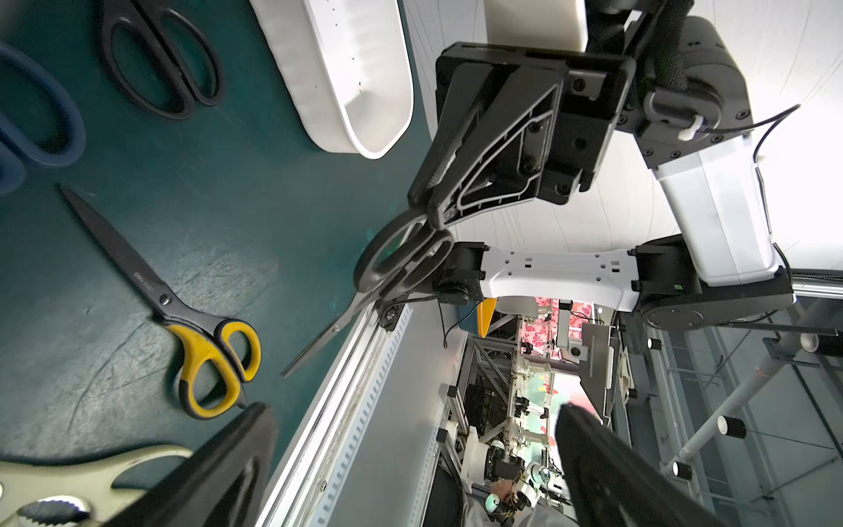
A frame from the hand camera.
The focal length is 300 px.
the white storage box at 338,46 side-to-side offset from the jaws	left by 8.9 cm
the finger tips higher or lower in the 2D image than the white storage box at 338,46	lower
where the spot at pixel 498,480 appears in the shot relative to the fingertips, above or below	below
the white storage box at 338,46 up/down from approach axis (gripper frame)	up by 13.4 cm
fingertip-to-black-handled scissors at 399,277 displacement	left by 0.9 cm; up by 1.0 cm; forward by 6.7 cm
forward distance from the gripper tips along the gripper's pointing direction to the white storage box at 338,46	33.8 cm
